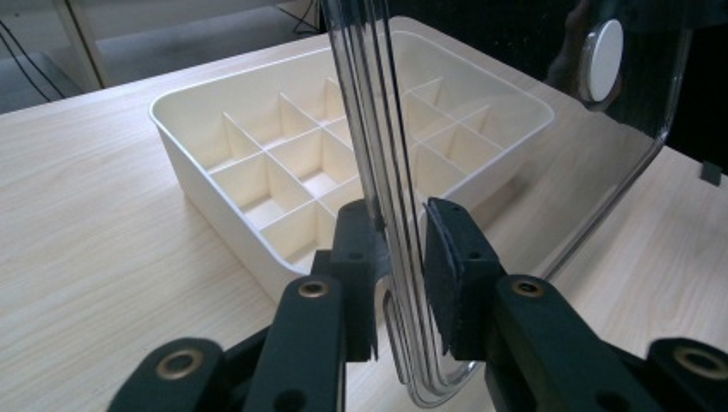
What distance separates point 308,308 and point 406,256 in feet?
0.10

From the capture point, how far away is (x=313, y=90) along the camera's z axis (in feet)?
1.22

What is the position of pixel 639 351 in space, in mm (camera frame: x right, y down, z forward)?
(202, 106, 272)

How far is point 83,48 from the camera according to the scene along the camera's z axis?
0.82 m

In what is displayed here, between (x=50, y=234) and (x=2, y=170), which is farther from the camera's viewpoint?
(x=2, y=170)

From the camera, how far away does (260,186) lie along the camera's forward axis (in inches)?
11.99

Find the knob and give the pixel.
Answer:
(600, 59)

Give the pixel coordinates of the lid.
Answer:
(600, 146)

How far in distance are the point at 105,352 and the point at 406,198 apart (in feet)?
0.75

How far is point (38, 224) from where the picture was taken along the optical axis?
273mm

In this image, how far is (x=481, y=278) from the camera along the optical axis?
0.254 feet

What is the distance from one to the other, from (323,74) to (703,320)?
391mm

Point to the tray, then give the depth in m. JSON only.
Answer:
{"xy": [215, 201], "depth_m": 0.238}

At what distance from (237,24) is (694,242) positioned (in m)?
2.05

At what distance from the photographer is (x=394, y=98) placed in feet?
0.26

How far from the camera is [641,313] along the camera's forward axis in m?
0.29

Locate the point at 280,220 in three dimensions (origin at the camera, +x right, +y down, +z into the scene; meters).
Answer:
(-0.055, 0.009, 0.245)

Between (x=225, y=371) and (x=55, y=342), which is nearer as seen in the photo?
(x=225, y=371)

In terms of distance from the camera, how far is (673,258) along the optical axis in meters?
0.34
